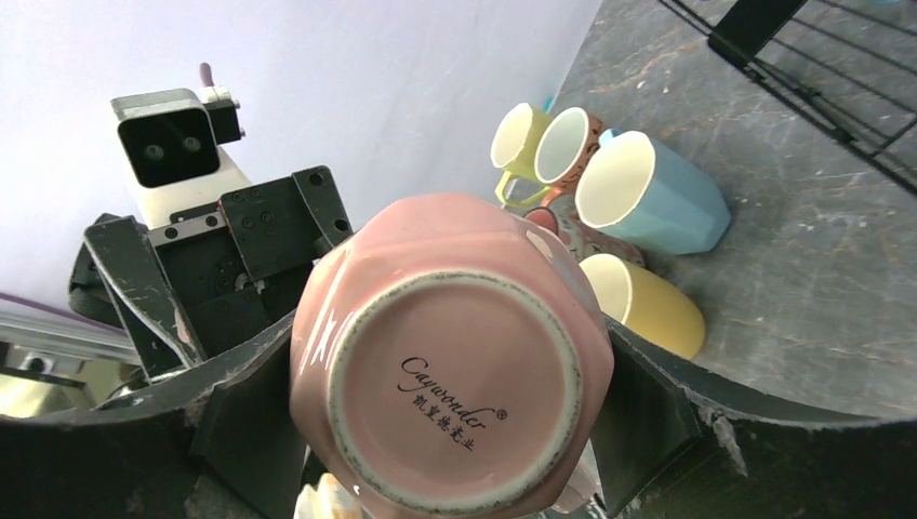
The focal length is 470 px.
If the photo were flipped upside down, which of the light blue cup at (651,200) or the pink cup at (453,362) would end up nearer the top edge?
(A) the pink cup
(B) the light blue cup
A
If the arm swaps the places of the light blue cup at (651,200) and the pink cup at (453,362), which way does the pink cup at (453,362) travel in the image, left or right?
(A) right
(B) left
A
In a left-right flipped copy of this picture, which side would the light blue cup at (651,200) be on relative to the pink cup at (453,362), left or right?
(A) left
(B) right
A
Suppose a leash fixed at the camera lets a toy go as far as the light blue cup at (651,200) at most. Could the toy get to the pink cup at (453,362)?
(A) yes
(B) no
A
